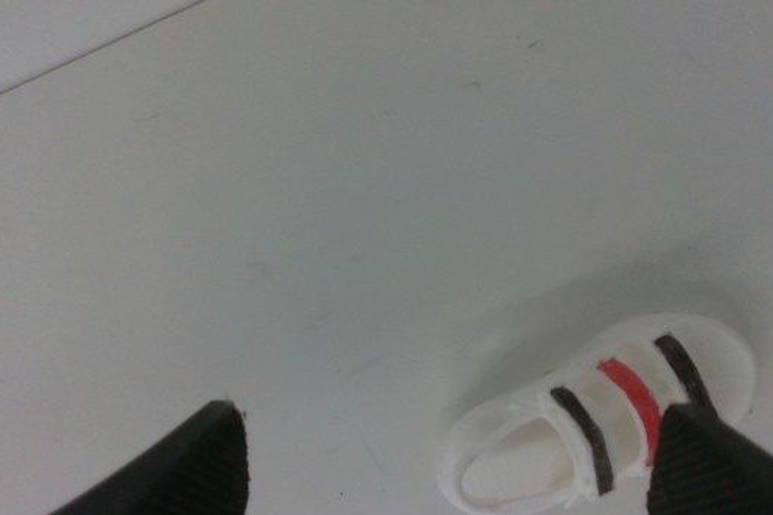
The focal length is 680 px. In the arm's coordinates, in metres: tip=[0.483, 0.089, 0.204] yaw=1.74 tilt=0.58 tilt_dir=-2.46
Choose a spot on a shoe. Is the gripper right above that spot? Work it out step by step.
Shoe: at (607, 421)
Going straight down, the gripper lands at: (548, 406)
Offset right in the image: about 0.022 m
Offset up in the image: about -0.005 m
Image right, in the arm's axes = (cos(yaw), sin(yaw)) = (cos(1.74), sin(1.74)) = (-0.168, 0.986)
Image up, in the arm's axes = (-sin(yaw), cos(yaw)) = (-0.986, -0.168)
Move = offset right * image right + offset up * image up = 0.022 * (-0.168, 0.986) + (-0.005) * (-0.986, -0.168) = (0.001, 0.023) m
New position = tip + move = (0.483, 0.089) + (0.001, 0.023) = (0.484, 0.112) m
Distance to move = sqrt(0.001^2 + 0.023^2) = 0.023 m
Lined up (within 0.02 m)? 0.023 >= 0.02, so no
